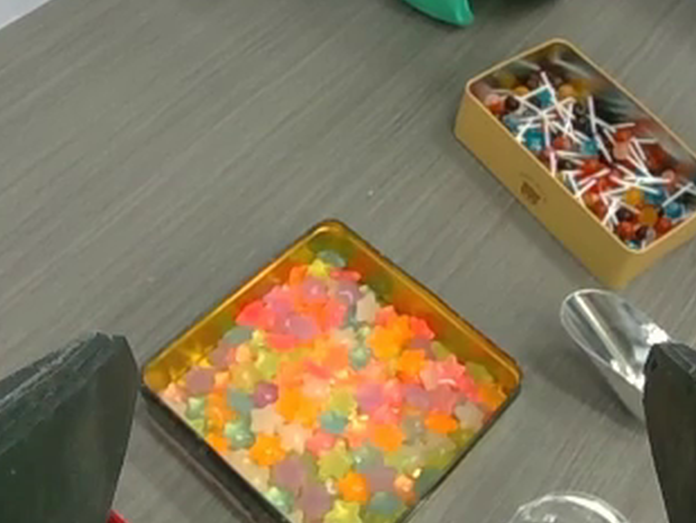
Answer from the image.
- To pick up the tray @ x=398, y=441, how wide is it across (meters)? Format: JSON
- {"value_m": 0.175}
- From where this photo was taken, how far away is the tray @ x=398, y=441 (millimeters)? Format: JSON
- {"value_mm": 548}
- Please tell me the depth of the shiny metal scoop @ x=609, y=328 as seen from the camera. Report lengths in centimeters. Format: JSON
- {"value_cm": 56.3}
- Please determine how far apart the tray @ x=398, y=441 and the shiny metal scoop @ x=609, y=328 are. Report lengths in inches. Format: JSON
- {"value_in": 6.0}
